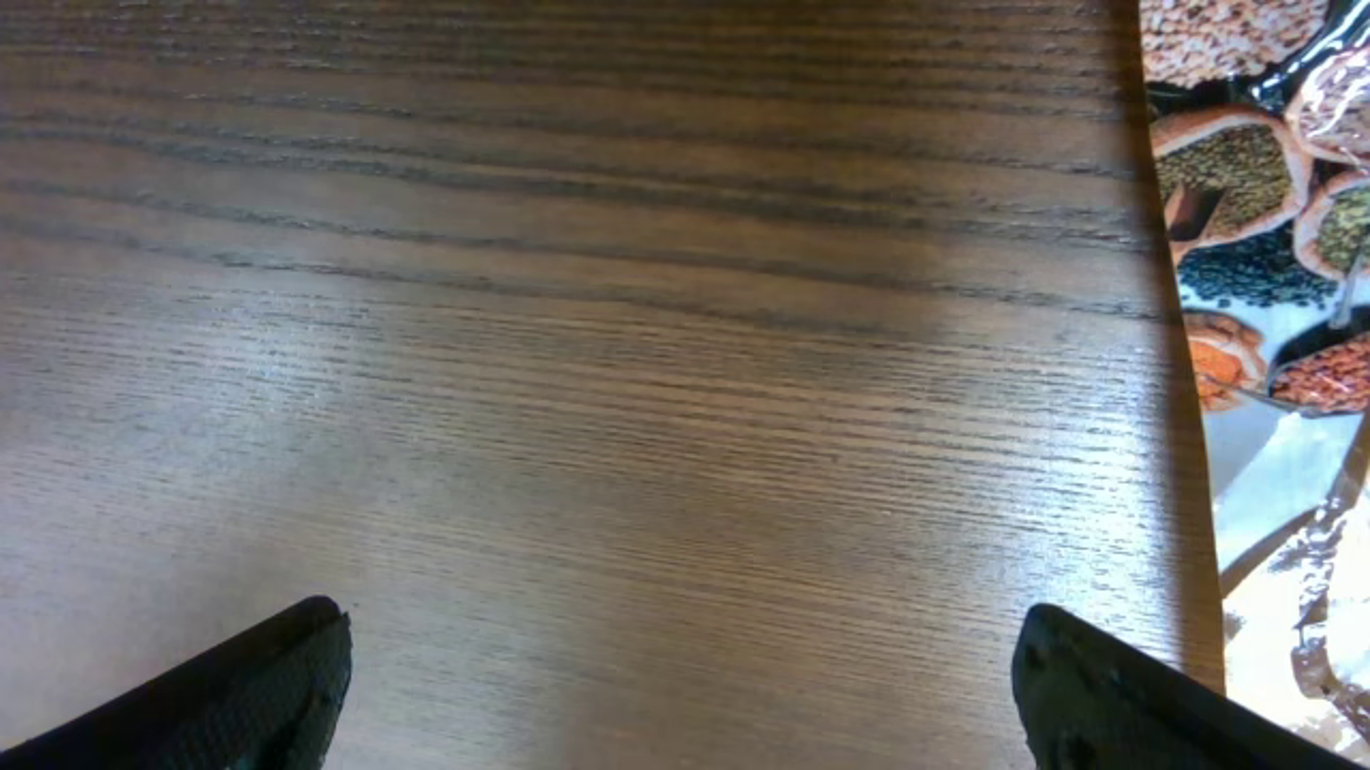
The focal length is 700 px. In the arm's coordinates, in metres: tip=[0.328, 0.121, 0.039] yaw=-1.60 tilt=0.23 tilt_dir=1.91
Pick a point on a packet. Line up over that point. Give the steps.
Packet: pixel (1253, 63)
Going straight down, the gripper lands at: (732, 445)
Error right in the image ≈ 0.061 m
Error up in the image ≈ 0.070 m
Image right, in the arm's axes = (cos(yaw), sin(yaw)) = (cos(-1.60), sin(-1.60)) = (-0.029, -1.000)
Image up, in the arm's axes = (-sin(yaw), cos(yaw)) = (1.000, -0.029)
Move = error right × image right + error up × image up = 0.061 × (-0.029, -1.000) + 0.070 × (1.000, -0.029) = (0.068, -0.063) m
New position = tip + move = (0.328, 0.121) + (0.068, -0.063) = (0.396, 0.058) m
Length of the move = √(0.068² + (-0.063)²) = 0.093 m
Lined up already (within 0.02 m)? 0.093 ≥ 0.02, so no
